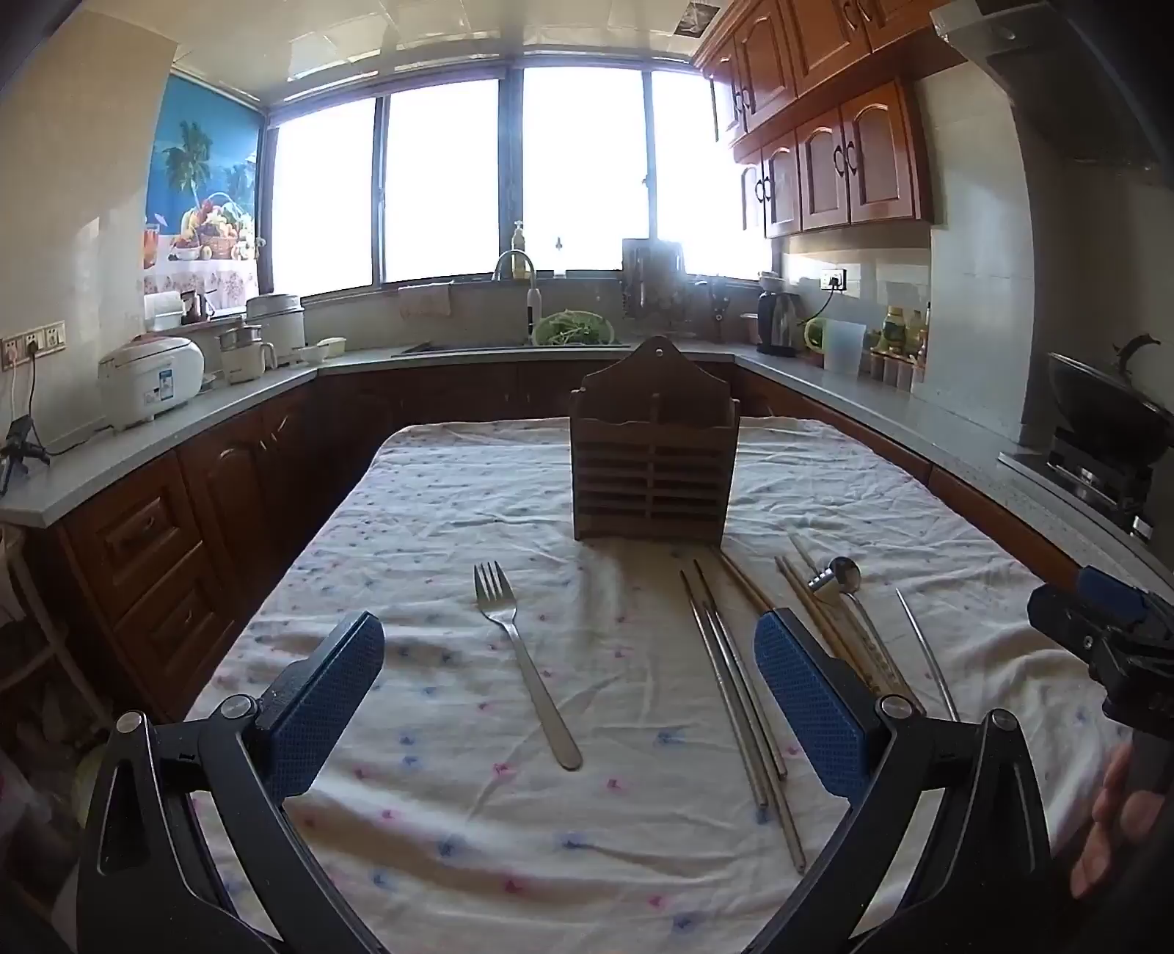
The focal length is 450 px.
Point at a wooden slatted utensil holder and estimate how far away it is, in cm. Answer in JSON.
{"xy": [653, 456], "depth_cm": 38.8}
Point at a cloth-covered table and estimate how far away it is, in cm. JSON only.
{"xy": [469, 823], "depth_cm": 17.0}
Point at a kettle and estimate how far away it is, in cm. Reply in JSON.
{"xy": [778, 320], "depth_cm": 139.6}
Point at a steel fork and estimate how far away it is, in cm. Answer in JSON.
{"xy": [524, 661], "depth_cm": 28.0}
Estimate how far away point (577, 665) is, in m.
0.28
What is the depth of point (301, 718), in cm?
6.5
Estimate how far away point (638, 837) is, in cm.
16.3
